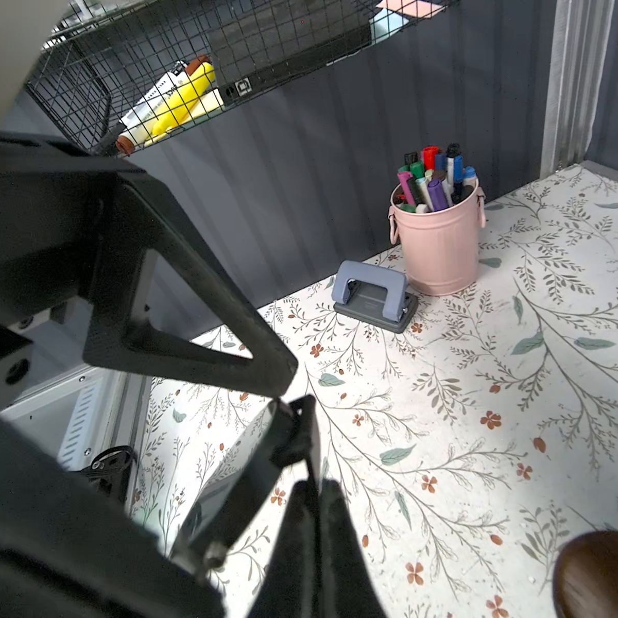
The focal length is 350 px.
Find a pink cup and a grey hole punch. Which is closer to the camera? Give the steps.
Pink cup: pixel (440, 237), depth ≈ 38.3 cm
Grey hole punch: pixel (371, 297), depth ≈ 45.3 cm
Depths: 38.3 < 45.3
Closer to the camera: pink cup
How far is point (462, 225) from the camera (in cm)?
37.7
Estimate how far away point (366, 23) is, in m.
0.283
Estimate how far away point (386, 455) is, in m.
0.323
